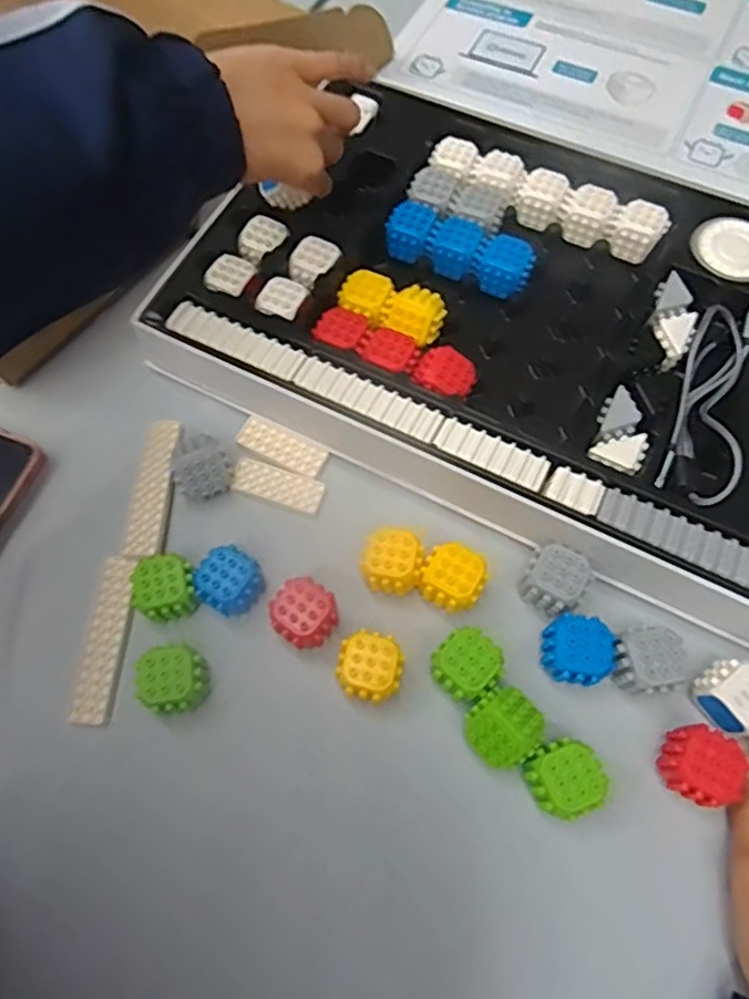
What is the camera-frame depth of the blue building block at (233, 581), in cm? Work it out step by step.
Opposite edges: (201, 560), (256, 602)
Actual size parallel to the image plane ~ 4.3 cm
Size in pixels = sqrt((256 - 201)**2 + (602 - 560)**2) = 69 px
Focal length ~ 650 px
Depth = focal length * actual size / size in pixels = 650 * 4.3 / 69 = 40.5 cm
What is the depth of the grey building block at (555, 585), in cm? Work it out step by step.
Opposite edges: (573, 549), (538, 611)
Actual size parallel to the image plane ~ 4.3 cm
Size in pixels = sqrt((573 - 538)**2 + (611 - 549)**2) = 71 px
Depth = focal length * actual size / size in pixels = 650 * 4.3 / 71 = 39.4 cm
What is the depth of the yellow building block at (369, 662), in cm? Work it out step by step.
Opposite edges: (369, 631), (369, 703)
Actual size parallel to the image plane ~ 4.2 cm
Size in pixels = 703 - 631 = 72 px
Depth = focal length * actual size / size in pixels = 650 * 4.2 / 72 = 37.9 cm
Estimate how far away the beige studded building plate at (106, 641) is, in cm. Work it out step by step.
Opposite edges: (121, 556), (85, 726)
Actual size parallel to the image plane ~ 10.8 cm
Size in pixels = sqrt((121 - 85)**2 + (726 - 556)**2) = 174 px
Depth = focal length * actual size / size in pixels = 650 * 10.8 / 174 = 40.3 cm
